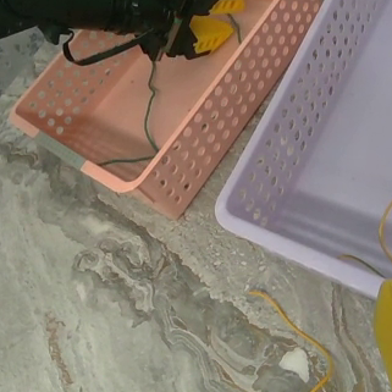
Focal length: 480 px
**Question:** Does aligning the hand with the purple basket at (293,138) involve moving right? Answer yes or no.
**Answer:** Yes

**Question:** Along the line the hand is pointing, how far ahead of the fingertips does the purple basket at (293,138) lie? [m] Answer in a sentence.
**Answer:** Ignoring sideways offset, the purple basket at (293,138) is ahead of the fingertips along the tool axis by 0.267 m.

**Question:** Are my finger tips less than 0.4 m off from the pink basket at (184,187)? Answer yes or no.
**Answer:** Yes

